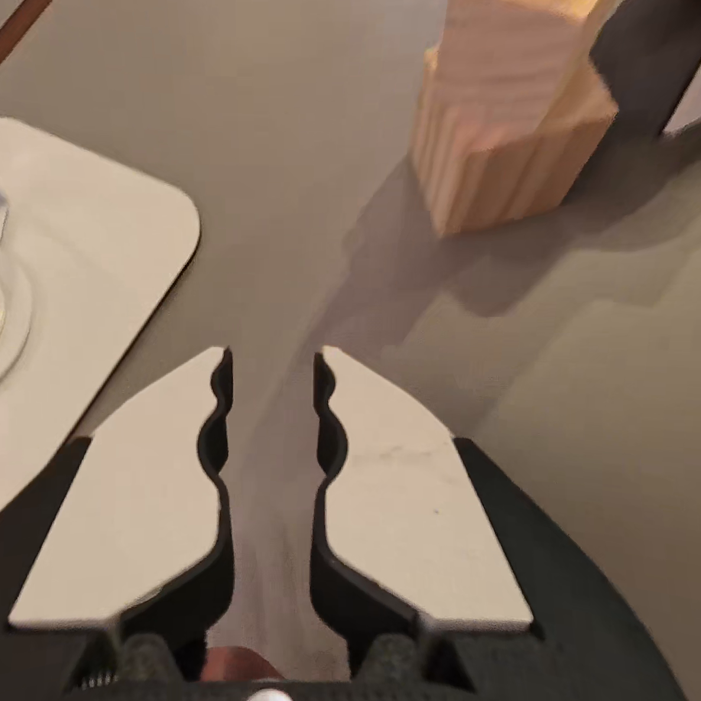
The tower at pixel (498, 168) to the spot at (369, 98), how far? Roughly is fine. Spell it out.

One hundred millimetres

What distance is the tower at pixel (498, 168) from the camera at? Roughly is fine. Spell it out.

One hundred ninety-one millimetres

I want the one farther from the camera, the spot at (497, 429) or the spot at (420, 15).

The spot at (420, 15)

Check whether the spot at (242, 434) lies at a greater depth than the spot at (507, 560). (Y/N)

Y

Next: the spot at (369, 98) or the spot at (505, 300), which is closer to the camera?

The spot at (505, 300)

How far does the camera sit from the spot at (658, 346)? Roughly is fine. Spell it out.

Two hundred six millimetres

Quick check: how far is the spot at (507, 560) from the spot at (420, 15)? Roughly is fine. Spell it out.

Two hundred ninety millimetres

